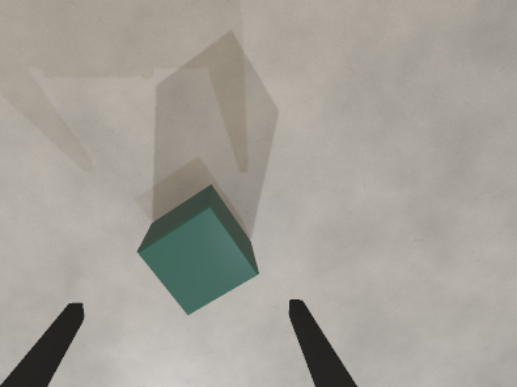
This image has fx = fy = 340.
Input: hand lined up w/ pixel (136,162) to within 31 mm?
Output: no
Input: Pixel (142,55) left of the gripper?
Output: yes
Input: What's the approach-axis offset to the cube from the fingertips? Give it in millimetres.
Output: 48 mm
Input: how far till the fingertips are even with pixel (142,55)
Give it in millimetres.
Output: 94 mm
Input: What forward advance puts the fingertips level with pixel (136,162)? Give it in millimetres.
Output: 94 mm
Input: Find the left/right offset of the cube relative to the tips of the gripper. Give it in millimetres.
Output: right by 4 mm
